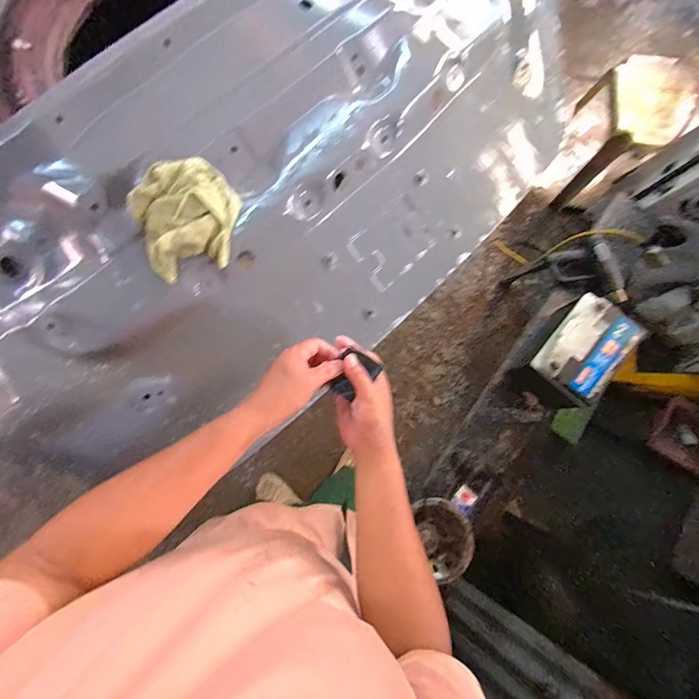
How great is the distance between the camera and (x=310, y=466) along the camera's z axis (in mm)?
1389

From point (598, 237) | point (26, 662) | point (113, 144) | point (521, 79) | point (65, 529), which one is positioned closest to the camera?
point (26, 662)

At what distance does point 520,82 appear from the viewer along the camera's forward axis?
0.746m

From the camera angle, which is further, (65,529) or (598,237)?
(598,237)

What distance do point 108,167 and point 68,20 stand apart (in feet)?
1.560

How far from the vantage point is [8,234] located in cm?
53.7

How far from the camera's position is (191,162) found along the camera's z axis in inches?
19.02

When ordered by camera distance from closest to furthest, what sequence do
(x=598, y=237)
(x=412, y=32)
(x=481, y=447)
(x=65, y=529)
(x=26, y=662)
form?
(x=26, y=662) < (x=65, y=529) < (x=412, y=32) < (x=481, y=447) < (x=598, y=237)

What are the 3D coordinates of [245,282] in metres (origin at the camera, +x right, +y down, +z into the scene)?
(-0.160, -0.103, 0.558)

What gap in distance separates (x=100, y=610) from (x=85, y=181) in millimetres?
519

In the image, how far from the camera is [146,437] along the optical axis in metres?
0.571

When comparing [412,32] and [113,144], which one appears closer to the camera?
[113,144]

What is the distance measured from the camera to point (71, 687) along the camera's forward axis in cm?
22.5

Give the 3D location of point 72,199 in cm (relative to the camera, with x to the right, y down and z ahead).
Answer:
(-38.5, -20.9, 50.3)

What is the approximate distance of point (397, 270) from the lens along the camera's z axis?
25.66 inches

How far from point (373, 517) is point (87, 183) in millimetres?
597

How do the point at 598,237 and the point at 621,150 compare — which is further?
the point at 621,150

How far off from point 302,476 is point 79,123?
3.976ft

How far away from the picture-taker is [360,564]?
453 millimetres

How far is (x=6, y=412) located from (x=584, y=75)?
273.9cm

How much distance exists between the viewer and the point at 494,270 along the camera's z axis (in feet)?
5.511

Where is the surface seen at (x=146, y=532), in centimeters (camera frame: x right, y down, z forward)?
(-22.0, 19.8, 39.2)

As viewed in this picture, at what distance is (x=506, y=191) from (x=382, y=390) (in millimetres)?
485
